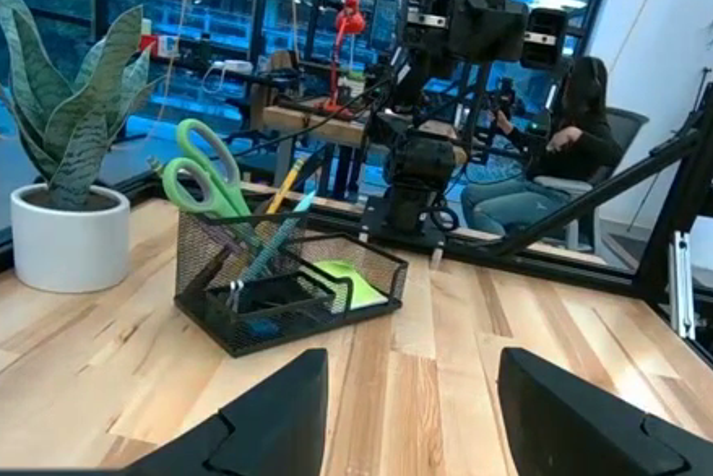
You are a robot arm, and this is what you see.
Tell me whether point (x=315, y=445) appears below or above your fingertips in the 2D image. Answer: below
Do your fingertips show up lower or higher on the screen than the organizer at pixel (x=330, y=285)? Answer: lower
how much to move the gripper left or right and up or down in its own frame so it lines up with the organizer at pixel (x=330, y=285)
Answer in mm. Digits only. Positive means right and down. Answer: -50, 127
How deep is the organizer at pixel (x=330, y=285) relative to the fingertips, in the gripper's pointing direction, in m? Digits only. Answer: 0.399
